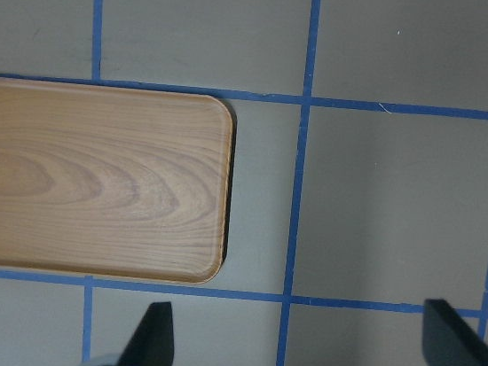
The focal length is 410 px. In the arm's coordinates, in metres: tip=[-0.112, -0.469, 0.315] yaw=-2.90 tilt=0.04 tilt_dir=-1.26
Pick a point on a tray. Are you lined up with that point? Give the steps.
Tray: pixel (104, 180)
Spot straight below the gripper: (276, 191)
Error right in the picture: about -0.204 m
Error up in the picture: about 0.018 m
Picture right, in the arm's axes = (cos(yaw), sin(yaw)) = (cos(-2.90), sin(-2.90)) = (-0.971, -0.239)
Picture up, in the arm's axes = (-sin(yaw), cos(yaw)) = (0.239, -0.971)
Move = error right * picture right + error up * picture up = -0.204 * (-0.971, -0.239) + 0.018 * (0.239, -0.971) = (0.202, 0.031) m
New position = tip + move = (-0.112, -0.469) + (0.202, 0.031) = (0.090, -0.438) m
Distance to move = sqrt(0.202^2 + 0.031^2) = 0.204 m
Lined up (within 0.02 m)? 0.204 >= 0.02, so no
